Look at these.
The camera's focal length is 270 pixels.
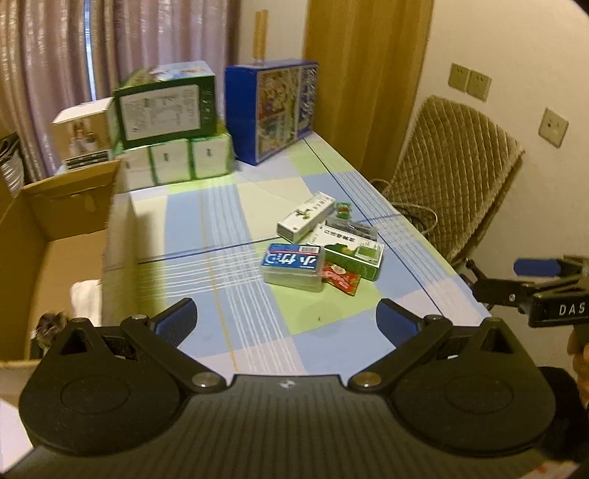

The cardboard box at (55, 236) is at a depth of 38.6 centimeters.
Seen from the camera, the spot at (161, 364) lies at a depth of 6.4 centimeters.
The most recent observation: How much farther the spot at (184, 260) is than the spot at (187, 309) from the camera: 28.8 centimeters.
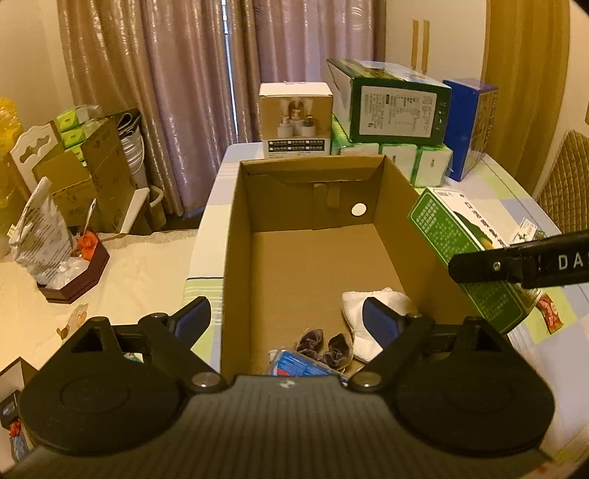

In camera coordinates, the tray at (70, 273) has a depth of 66.0 centimeters.
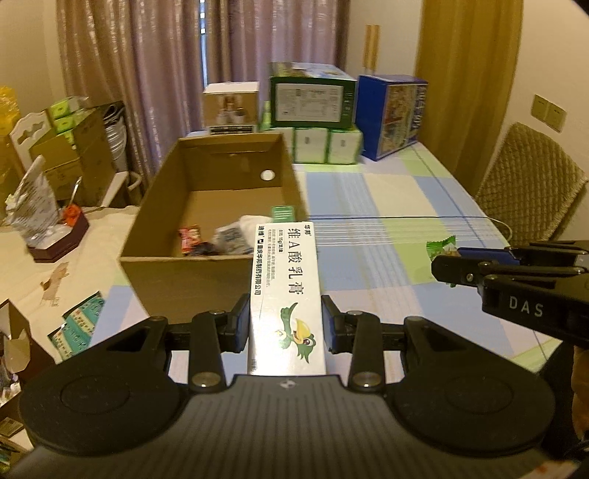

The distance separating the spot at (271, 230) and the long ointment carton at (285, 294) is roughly 4.6 centimeters.
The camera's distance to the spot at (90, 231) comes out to 87.2 centimeters.
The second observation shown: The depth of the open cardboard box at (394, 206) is 36.5 centimeters.
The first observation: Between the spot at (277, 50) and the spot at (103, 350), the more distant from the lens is the spot at (277, 50).
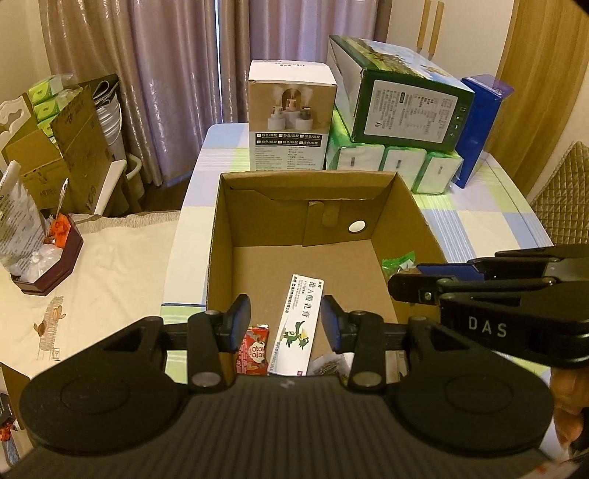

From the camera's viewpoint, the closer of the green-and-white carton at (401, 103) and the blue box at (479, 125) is the green-and-white carton.
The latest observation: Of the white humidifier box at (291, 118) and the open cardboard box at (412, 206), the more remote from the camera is the white humidifier box.
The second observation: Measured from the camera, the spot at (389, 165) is 36.1 centimeters away.
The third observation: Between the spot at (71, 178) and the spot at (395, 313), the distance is 126.6 centimeters.
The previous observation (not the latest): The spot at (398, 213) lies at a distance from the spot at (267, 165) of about 29.5 centimeters.
